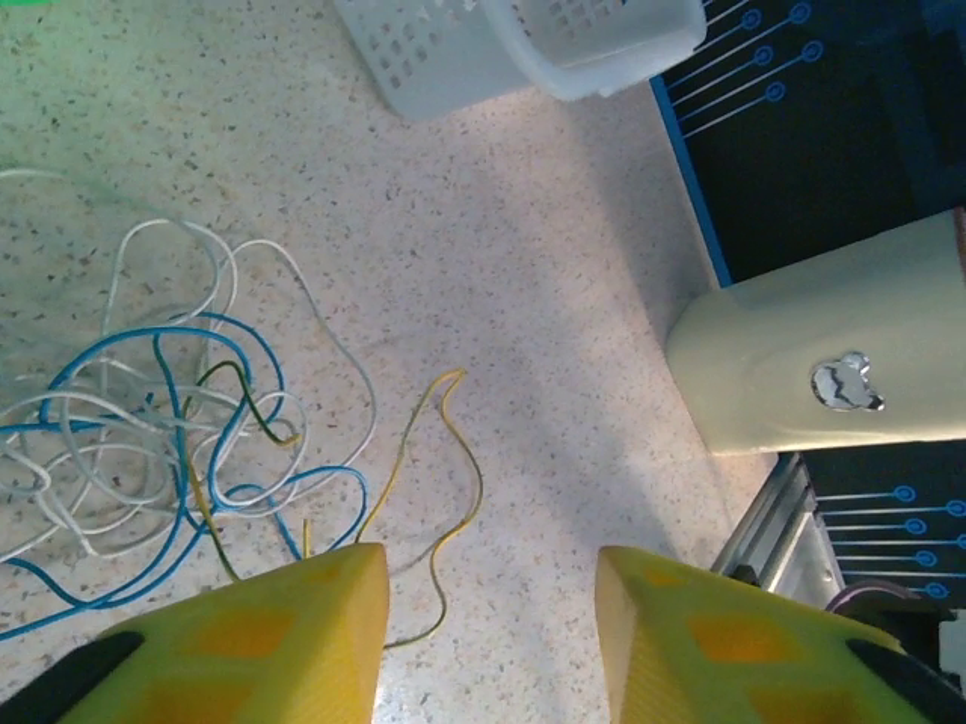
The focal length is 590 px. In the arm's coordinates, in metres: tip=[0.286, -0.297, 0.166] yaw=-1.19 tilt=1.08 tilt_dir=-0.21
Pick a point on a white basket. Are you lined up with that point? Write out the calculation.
White basket: pixel (441, 56)
Spot straight below the gripper: (164, 573)
Error right in the image ≈ 0.054 m
Error up in the image ≈ 0.219 m
Image right, in the arm's axes = (cos(yaw), sin(yaw)) = (cos(-1.19), sin(-1.19)) = (0.372, -0.928)
Image up, in the arm's axes = (-sin(yaw), cos(yaw)) = (0.928, 0.372)
Move = error right × image right + error up × image up = 0.054 × (0.372, -0.928) + 0.219 × (0.928, 0.372) = (0.223, 0.031) m
Target = tip + move = (0.286, -0.297) + (0.223, 0.031) = (0.509, -0.266) m
Distance to move = √(0.223² + 0.031²) = 0.225 m
Lined up (within 0.02 m)? 0.225 ≥ 0.02, so no
